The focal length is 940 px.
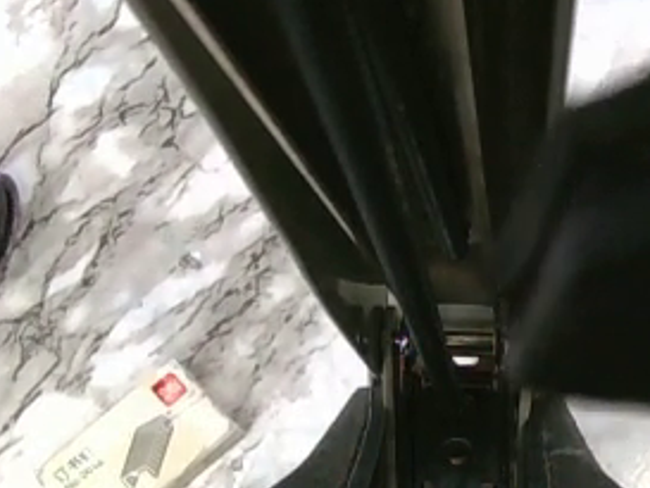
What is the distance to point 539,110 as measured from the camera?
0.272 ft

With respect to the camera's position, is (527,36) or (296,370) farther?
(296,370)

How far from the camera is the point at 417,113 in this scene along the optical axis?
85 millimetres

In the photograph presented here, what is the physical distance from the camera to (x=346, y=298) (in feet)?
0.386

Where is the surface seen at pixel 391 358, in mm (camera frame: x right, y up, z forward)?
(9, -16, 129)

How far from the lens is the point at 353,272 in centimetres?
11.2

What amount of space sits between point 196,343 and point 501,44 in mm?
261

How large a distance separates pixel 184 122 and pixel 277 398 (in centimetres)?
10.2

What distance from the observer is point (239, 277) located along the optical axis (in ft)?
1.087

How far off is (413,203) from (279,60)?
24 millimetres

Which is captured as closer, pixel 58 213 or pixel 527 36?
pixel 527 36

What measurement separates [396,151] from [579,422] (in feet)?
0.838

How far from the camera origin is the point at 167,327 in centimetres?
32.8

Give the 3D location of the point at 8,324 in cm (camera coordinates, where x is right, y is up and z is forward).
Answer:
(-10.2, -2.7, 32.9)

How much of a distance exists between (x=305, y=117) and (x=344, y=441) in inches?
1.92

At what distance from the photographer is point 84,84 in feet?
1.138

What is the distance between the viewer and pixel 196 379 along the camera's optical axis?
1.061ft

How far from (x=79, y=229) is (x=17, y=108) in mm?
48

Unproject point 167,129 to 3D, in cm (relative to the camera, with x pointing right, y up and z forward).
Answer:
(-5.3, 3.9, 34.3)

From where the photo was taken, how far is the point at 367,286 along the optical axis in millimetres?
115
